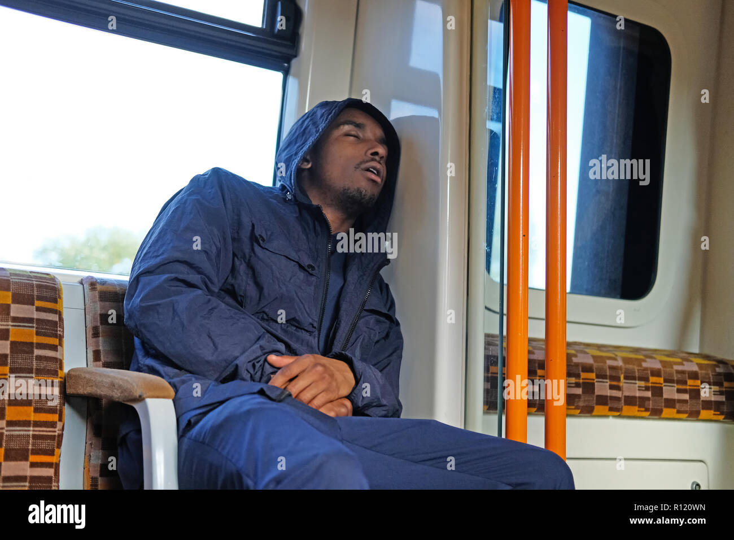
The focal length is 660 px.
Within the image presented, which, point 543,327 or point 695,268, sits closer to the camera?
point 543,327

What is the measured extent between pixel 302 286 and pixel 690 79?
177 cm

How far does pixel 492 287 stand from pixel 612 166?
127cm

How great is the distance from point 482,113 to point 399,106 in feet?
1.41

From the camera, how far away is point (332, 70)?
2.44 meters

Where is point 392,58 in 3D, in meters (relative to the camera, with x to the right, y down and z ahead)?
(0.08, -0.69, 2.18)

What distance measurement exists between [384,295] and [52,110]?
122 cm

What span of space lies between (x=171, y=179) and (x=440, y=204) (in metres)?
1.01

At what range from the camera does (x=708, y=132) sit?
242cm

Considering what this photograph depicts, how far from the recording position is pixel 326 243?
189cm

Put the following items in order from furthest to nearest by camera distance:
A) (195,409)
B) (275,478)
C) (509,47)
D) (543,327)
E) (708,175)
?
1. (708,175)
2. (543,327)
3. (509,47)
4. (195,409)
5. (275,478)

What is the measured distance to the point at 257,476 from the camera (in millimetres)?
1093

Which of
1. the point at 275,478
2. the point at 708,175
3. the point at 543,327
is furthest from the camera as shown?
the point at 708,175

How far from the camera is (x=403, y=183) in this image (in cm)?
205

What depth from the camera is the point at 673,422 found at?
7.17 feet

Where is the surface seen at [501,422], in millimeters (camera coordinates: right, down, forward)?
(313, 355, 1539)

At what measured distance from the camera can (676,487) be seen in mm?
2156

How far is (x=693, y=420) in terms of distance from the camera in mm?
2207

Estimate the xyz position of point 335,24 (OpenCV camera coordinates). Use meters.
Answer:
(-0.12, -0.90, 2.45)

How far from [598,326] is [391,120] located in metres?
1.05

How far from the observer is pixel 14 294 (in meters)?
1.52

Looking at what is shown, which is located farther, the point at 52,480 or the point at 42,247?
the point at 42,247

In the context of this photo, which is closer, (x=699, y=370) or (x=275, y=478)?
(x=275, y=478)
